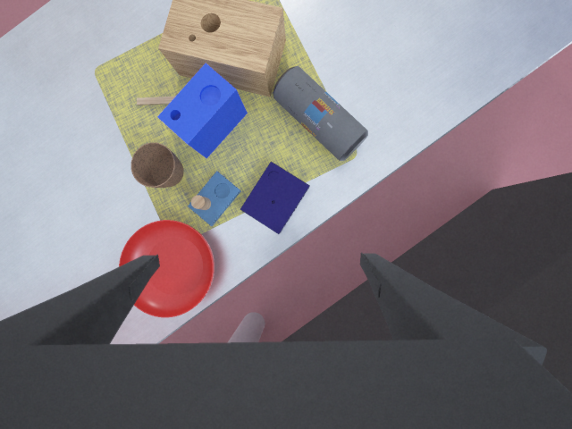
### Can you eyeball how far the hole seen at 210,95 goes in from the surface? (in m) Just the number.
0.004

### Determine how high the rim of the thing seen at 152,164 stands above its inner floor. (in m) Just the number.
0.039

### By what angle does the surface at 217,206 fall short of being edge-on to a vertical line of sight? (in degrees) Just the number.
89

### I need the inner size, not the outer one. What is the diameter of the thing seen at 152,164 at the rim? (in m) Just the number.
0.057

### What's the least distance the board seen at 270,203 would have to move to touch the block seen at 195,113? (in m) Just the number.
0.077

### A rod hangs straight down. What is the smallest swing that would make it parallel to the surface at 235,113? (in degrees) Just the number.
0

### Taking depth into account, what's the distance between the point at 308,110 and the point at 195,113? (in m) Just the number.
0.141

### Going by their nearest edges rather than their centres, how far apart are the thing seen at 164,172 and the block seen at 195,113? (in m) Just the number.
0.022

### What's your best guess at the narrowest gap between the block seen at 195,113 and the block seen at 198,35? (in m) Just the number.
0.008

